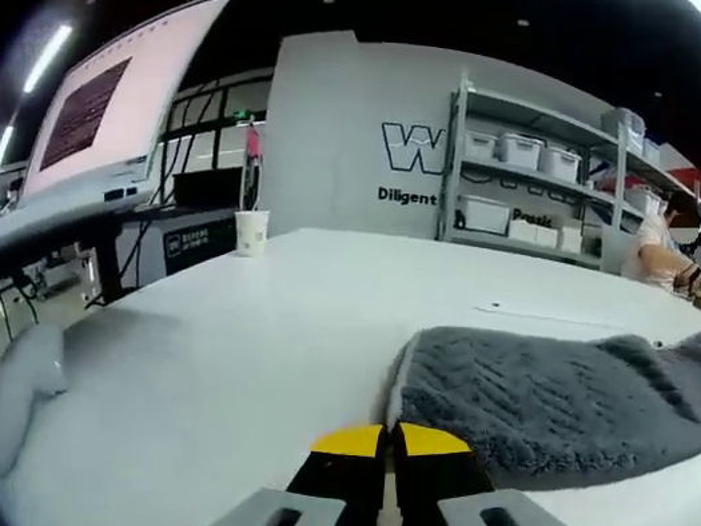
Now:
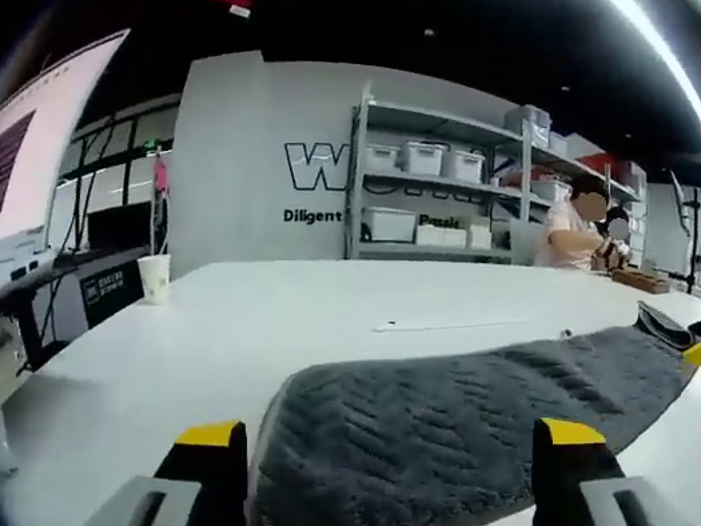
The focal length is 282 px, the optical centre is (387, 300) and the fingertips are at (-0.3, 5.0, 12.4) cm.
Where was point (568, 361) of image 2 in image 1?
[660, 363]
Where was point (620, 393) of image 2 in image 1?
[698, 404]
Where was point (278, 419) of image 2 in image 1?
[415, 359]
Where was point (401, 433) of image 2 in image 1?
[523, 392]
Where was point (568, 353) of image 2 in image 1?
[659, 359]
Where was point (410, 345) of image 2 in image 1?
[517, 326]
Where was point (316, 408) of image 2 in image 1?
[450, 357]
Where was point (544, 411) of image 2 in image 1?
[638, 403]
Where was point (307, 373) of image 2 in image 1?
[436, 330]
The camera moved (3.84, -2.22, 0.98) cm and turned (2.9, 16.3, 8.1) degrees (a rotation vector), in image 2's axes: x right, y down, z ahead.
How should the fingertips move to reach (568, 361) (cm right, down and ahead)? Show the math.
In image 1: (660, 363)
Lens distortion: too large to triangulate
Estimated depth ≈ 24.2 cm
Right of the camera ≈ 18.6 cm
Down from the camera ≈ 6.3 cm
Offset = (right, down, depth) - fingertips = (18.6, 6.3, 24.2) - (-0.3, 5.0, 12.4) = (18.9, 1.3, 11.8) cm
Would the fingertips close on that exact spot? no
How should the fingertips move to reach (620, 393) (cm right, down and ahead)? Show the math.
In image 1: (698, 404)
Lens distortion: too large to triangulate
Estimated depth ≈ 18.3 cm
Right of the camera ≈ 21.5 cm
Down from the camera ≈ 8.6 cm
Offset = (right, down, depth) - fingertips = (21.5, 8.6, 18.3) - (-0.3, 5.0, 12.4) = (21.8, 3.6, 5.9) cm
Would the fingertips close on that exact spot? no
